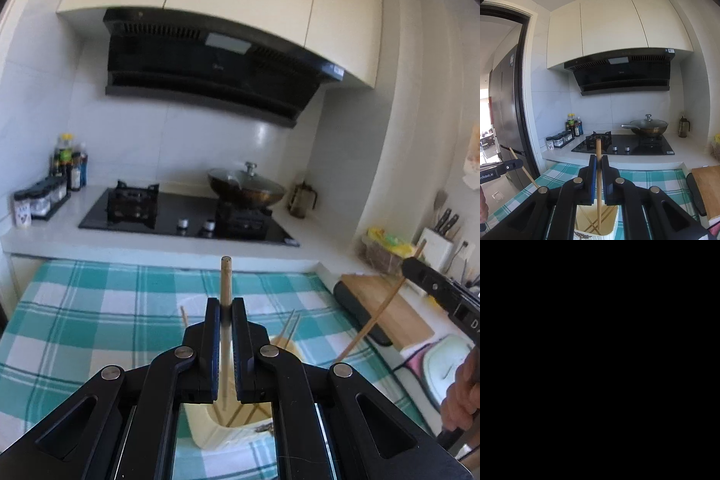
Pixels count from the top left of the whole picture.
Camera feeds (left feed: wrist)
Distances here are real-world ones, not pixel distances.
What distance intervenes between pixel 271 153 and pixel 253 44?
0.601m

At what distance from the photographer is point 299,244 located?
853mm

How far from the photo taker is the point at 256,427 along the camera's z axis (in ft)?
0.682

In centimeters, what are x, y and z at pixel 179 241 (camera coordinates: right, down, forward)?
(-17.4, 0.4, 66.9)

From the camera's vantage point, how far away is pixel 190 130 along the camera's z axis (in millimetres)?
988

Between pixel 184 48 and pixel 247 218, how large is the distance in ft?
2.322

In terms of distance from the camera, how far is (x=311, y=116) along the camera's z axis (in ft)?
3.673

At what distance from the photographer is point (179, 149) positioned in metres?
1.016

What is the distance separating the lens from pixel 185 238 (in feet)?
2.258

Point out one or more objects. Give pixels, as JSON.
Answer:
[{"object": "stove", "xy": [186, 217]}]

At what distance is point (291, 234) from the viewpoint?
0.944 m

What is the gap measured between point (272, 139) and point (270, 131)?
1.69 inches

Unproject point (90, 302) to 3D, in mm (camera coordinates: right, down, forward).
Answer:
(-327, 137, 431)

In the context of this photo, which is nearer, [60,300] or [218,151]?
[60,300]

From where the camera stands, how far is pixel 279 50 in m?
0.624

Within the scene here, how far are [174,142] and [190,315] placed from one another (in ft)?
2.671

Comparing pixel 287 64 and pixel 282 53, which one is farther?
pixel 287 64

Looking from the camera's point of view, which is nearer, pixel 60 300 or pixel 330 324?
pixel 60 300
